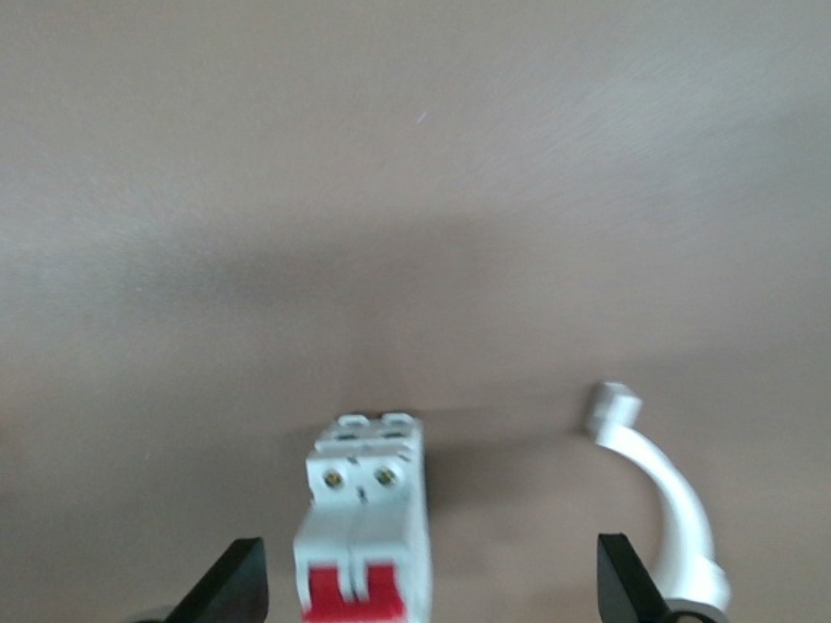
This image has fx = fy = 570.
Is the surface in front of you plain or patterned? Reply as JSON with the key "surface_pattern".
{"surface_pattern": "plain"}
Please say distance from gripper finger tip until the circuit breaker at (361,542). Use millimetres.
It's 23 mm.
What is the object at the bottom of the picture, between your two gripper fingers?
A circuit breaker
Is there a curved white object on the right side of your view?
Yes, there is.
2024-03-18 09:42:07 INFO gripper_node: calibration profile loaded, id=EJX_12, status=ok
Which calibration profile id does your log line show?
EJX_12
